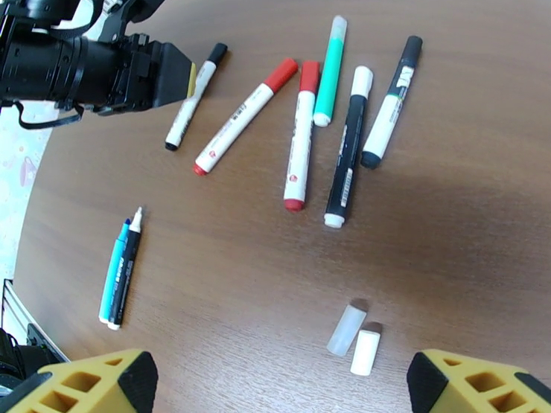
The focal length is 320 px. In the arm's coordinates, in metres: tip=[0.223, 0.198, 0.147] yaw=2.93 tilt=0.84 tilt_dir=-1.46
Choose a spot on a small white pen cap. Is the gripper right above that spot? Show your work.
Small white pen cap: pixel (352, 319)
Going straight down, the gripper lands at: (355, 332)
Offset right in the image ~ -0.001 m
Offset up in the image ~ 0.010 m
Image right, in the arm's axes = (cos(yaw), sin(yaw)) = (cos(2.93), sin(2.93)) = (-0.978, 0.210)
Image up, in the arm's axes = (-sin(yaw), cos(yaw)) = (-0.210, -0.978)
Move = offset right * image right + offset up * image up = -0.001 * (-0.978, 0.210) + 0.010 * (-0.210, -0.978) = (-0.001, -0.010) m
Goal = tip + move = (0.223, 0.198) + (-0.001, -0.010) = (0.222, 0.188) m
Distance to move = sqrt((-0.001)**2 + (-0.010)**2) = 0.010 m
Lined up (within 0.02 m)? 0.010 < 0.02, so yes
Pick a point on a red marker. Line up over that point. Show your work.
Red marker: pixel (286, 69)
Going straight down, the gripper lands at: (355, 332)
Offset right in the image ~ -0.048 m
Offset up in the image ~ 0.236 m
Image right, in the arm's axes = (cos(yaw), sin(yaw)) = (cos(2.93), sin(2.93)) = (-0.978, 0.210)
Image up, in the arm's axes = (-sin(yaw), cos(yaw)) = (-0.210, -0.978)
Move = offset right * image right + offset up * image up = -0.048 * (-0.978, 0.210) + 0.236 * (-0.210, -0.978) = (-0.003, -0.241) m
Goal = tip + move = (0.223, 0.198) + (-0.003, -0.241) = (0.220, -0.043) m
Distance to move = sqrt((-0.003)**2 + (-0.241)**2) = 0.241 m
Lined up before moving (within 0.02 m)? 0.241 >= 0.02, so no
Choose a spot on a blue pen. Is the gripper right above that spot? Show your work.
Blue pen: pixel (118, 245)
Going straight down, the gripper lands at: (355, 332)
Offset right in the image ~ -0.244 m
Offset up in the image ~ 0.076 m
Image right, in the arm's axes = (cos(yaw), sin(yaw)) = (cos(2.93), sin(2.93)) = (-0.978, 0.210)
Image up, in the arm's axes = (-sin(yaw), cos(yaw)) = (-0.210, -0.978)
Move = offset right * image right + offset up * image up = -0.244 * (-0.978, 0.210) + 0.076 * (-0.210, -0.978) = (0.223, -0.126) m
Goal = tip + move = (0.223, 0.198) + (0.223, -0.126) = (0.446, 0.072) m
Distance to move = sqrt(0.223**2 + (-0.126)**2) = 0.256 m
Lined up (within 0.02 m)? 0.256 >= 0.02, so no
